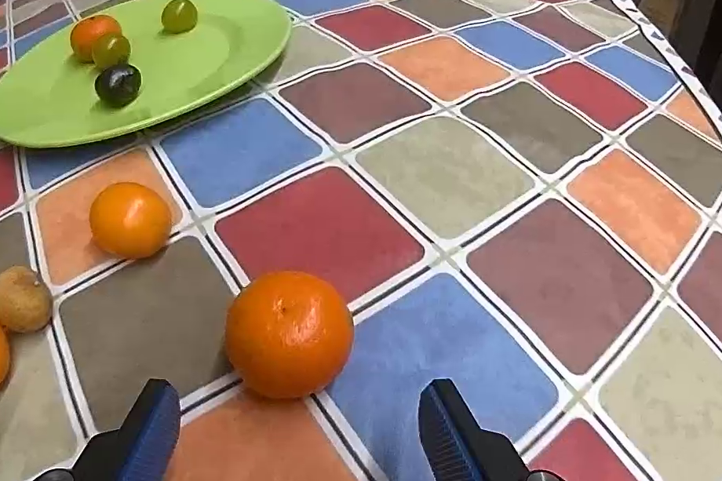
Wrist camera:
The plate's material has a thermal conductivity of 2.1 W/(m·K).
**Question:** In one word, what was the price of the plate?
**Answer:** Unknown

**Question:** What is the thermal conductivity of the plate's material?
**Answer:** The plate's material has a thermal conductivity of 2.1 W/(m·K).

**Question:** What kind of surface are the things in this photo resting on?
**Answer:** A table with a multicoloured checked covering

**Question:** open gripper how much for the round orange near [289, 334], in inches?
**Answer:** 1.5

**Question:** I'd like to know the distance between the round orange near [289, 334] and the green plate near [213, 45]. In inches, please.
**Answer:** 9.9

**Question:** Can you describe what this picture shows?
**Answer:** Two dark gripper fingers reach toward an orange fruit on a colourful checked surface, with more fruit nearby and a green plate holding small round fruits.

